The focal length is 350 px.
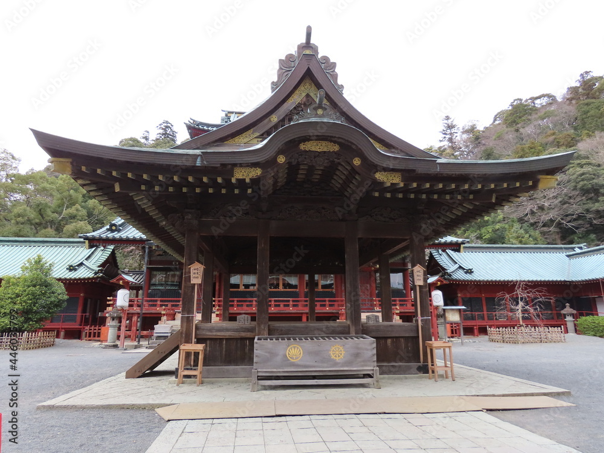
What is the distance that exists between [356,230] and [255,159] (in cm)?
271

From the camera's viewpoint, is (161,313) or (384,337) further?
(161,313)

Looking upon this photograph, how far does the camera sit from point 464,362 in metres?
10.6

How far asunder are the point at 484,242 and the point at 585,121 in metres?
21.4

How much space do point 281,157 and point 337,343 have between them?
3215mm

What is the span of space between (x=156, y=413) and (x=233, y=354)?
6.26ft

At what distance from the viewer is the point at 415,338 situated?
279 inches

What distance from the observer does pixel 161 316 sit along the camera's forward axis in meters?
19.0

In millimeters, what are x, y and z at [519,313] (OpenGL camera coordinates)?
(11850, -4750, -19234)

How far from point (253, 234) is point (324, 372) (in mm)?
2894

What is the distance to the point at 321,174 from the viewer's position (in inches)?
269

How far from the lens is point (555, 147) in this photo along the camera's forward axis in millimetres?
37125

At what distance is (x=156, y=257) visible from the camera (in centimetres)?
1964

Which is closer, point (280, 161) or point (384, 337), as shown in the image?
point (280, 161)

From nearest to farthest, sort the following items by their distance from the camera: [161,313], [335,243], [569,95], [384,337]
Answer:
[384,337]
[335,243]
[161,313]
[569,95]

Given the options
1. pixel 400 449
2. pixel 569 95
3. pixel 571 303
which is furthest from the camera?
pixel 569 95

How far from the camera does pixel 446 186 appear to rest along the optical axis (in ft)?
20.8

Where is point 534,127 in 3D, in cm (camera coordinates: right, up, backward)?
(2913, 1236, -4422)

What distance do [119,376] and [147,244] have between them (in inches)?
476

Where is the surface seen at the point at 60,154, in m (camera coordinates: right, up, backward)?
(-3.56, 1.05, -5.21)

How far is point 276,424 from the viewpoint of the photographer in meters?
4.27

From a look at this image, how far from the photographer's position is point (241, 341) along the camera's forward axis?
670cm

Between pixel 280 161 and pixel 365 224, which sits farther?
pixel 365 224
